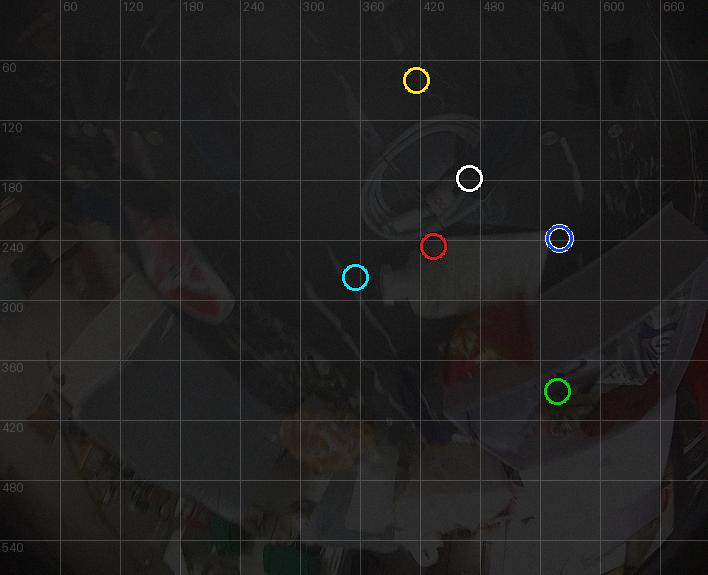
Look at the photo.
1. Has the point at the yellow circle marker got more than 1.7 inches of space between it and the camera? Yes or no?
yes
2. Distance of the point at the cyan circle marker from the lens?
Maybe 6.8 inches.
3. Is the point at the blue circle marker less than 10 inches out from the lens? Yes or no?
yes
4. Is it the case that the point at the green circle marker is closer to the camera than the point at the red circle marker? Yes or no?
no
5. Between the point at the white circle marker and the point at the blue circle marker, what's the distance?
Approximately 3.2 inches.
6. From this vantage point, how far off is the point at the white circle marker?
It's roughly 4.0 inches from the lens.
